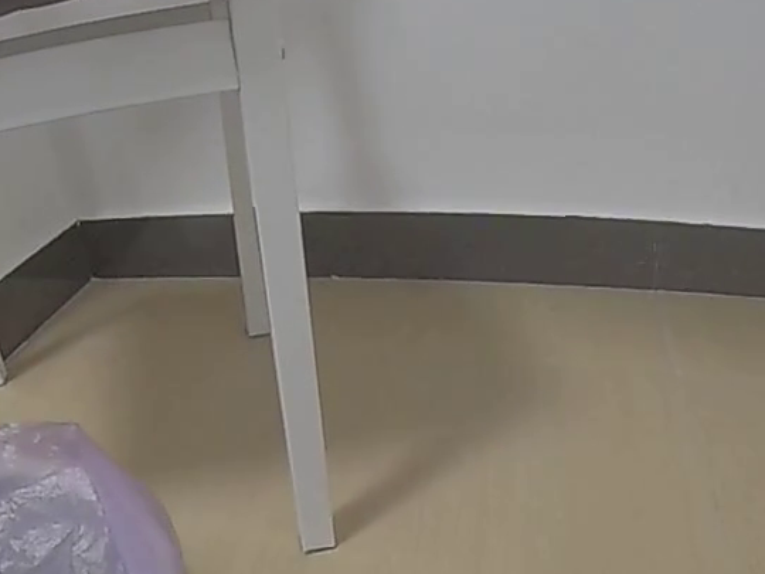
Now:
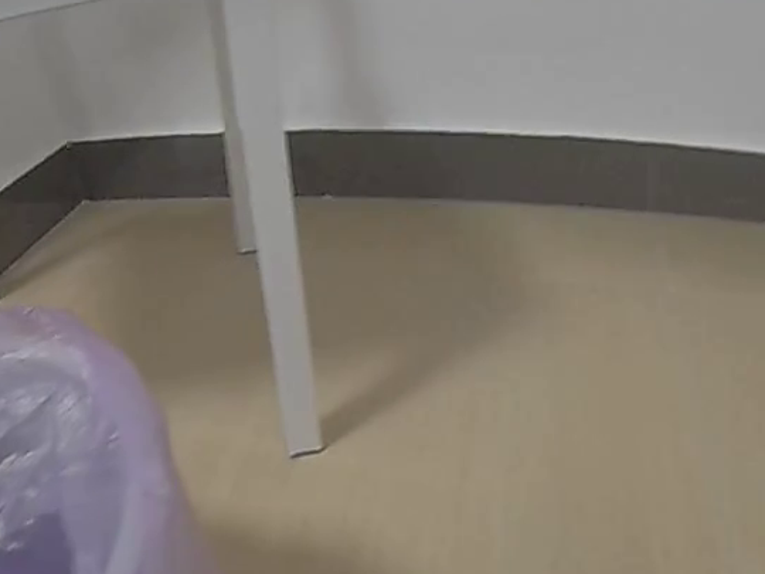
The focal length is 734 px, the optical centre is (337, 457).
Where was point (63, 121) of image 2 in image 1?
[73, 199]
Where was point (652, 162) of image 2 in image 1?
[658, 241]
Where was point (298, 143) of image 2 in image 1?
[310, 226]
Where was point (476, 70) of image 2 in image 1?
[484, 152]
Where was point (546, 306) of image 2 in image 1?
[556, 392]
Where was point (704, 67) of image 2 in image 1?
[709, 146]
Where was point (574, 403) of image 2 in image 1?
[587, 494]
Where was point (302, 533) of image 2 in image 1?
out of view
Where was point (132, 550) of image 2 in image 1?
out of view
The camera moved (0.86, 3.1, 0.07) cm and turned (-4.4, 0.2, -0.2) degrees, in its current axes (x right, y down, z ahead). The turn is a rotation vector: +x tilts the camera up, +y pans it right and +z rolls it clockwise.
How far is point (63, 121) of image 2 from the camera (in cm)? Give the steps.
In image 1: (73, 199)
Lens distortion: too large to triangulate
Depth ≈ 94.7 cm
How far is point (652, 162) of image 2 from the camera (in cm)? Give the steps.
In image 1: (658, 241)
Lens distortion: too large to triangulate
Depth ≈ 82.7 cm
